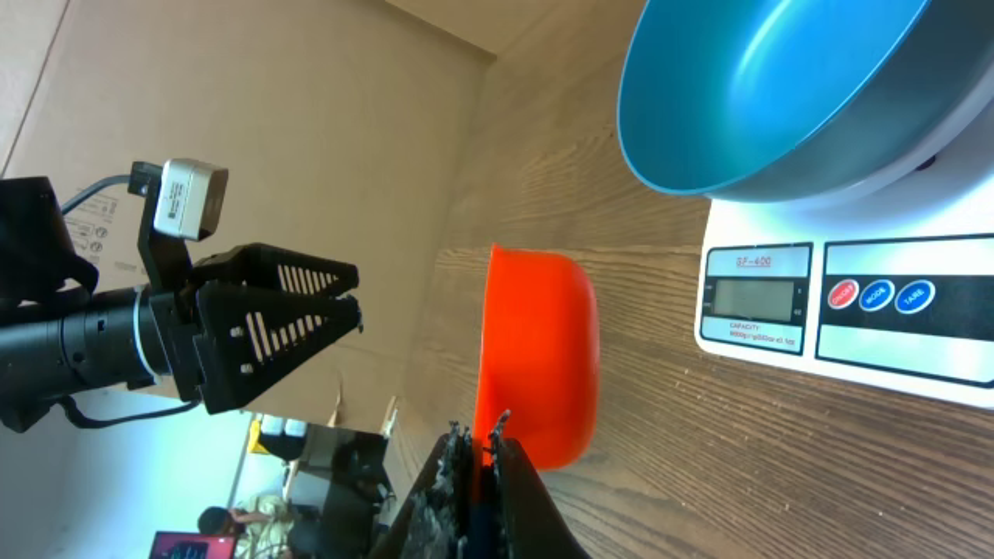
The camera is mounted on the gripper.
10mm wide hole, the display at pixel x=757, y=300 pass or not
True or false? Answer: False
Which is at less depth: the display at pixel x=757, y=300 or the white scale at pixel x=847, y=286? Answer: The white scale
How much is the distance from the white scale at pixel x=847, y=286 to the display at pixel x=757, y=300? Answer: 48mm
